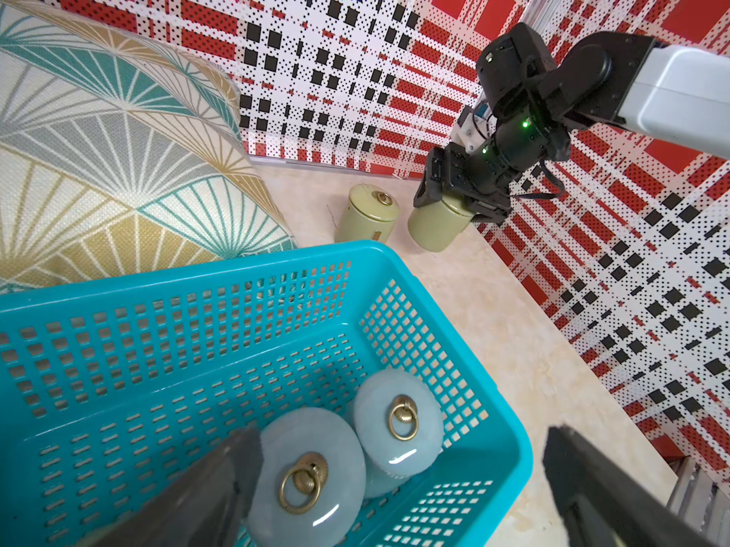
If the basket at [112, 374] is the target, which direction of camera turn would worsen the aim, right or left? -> right
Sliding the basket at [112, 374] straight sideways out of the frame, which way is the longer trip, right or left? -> right
